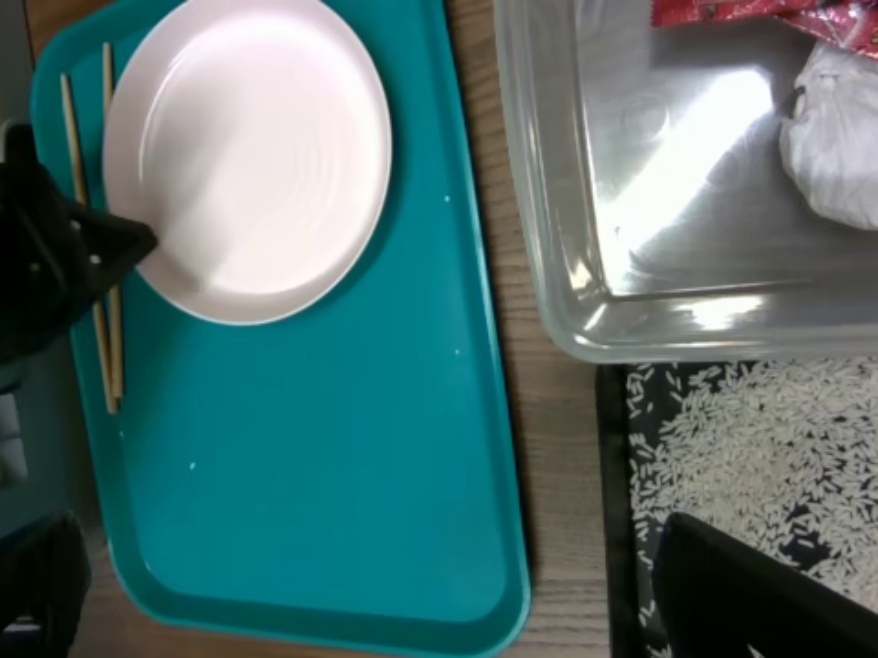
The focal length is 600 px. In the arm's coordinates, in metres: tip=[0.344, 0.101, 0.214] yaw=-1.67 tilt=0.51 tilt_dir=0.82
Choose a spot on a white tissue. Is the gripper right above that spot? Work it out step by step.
White tissue: pixel (871, 130)
Where the gripper would land: (551, 348)
Offset right in the image ≈ 0.109 m
Offset up in the image ≈ 0.090 m
Image right, in the arm's axes = (cos(yaw), sin(yaw)) = (cos(-1.67), sin(-1.67)) = (-0.099, -0.995)
Image up, in the arm's axes = (-sin(yaw), cos(yaw)) = (0.995, -0.099)
Move = offset right × image right + offset up × image up = 0.109 × (-0.099, -0.995) + 0.090 × (0.995, -0.099) = (0.079, -0.117) m
New position = tip + move = (0.344, 0.101) + (0.079, -0.117) = (0.423, -0.016) m
Length of the move = √(0.079² + (-0.117)²) = 0.141 m
Lined up (within 0.02 m)? 0.141 ≥ 0.02, so no
